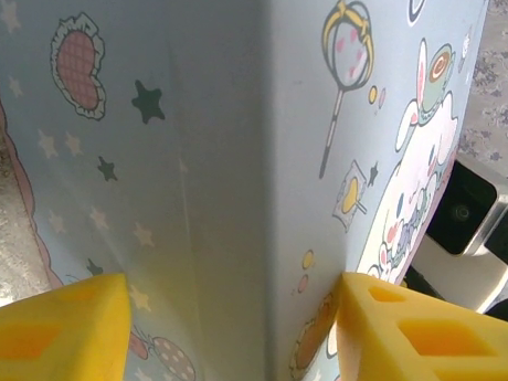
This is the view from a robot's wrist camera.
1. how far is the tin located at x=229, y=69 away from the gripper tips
5.9 centimeters.
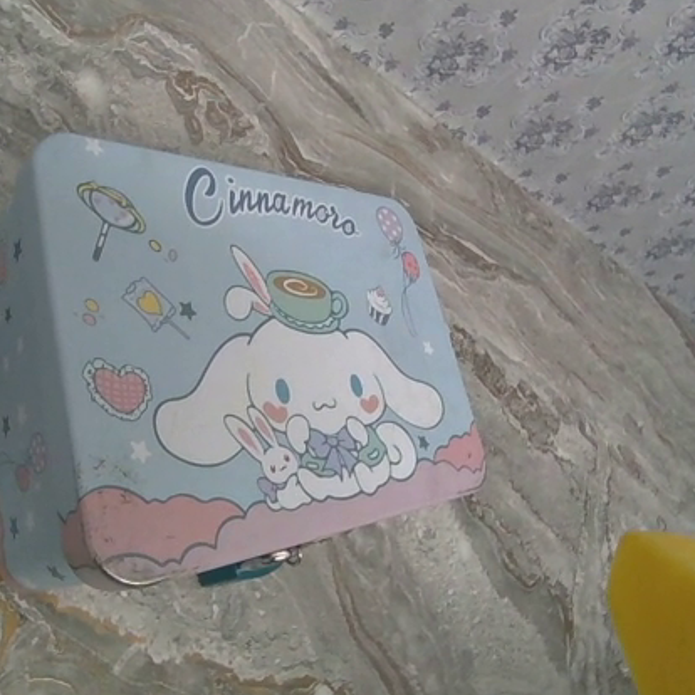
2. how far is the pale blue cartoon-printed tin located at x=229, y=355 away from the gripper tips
11.3 centimeters.
